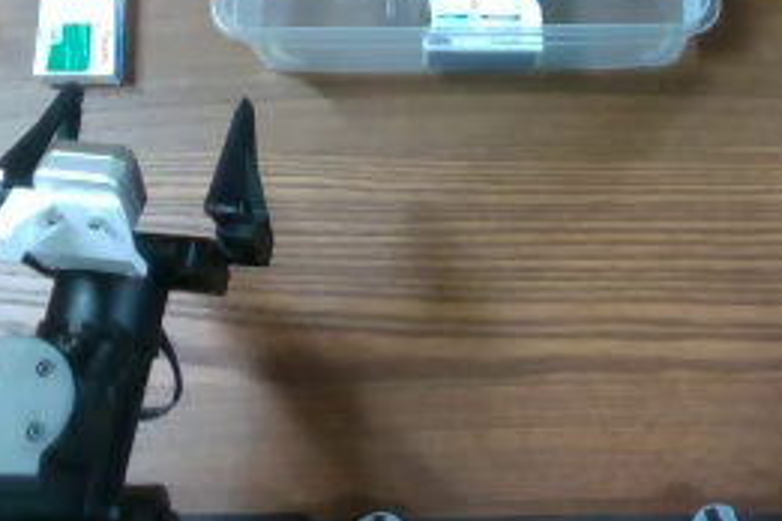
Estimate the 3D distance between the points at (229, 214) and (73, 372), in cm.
11.9
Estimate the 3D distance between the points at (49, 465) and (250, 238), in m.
0.155
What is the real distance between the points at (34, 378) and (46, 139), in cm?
17.0
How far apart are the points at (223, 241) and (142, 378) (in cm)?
7.8
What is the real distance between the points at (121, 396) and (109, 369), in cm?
1.5
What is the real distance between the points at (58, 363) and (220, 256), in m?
0.141
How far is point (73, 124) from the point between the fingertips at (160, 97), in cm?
5.2
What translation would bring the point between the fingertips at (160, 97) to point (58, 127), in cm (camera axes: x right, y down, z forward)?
-5.2, 1.6, -1.2
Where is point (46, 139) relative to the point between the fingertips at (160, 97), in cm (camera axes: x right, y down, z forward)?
-5.4, 2.2, -2.4
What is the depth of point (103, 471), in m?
0.657
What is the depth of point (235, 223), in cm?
69.6
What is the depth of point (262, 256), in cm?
72.6
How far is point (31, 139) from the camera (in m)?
0.720
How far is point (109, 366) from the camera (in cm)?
66.9
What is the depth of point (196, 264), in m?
0.682
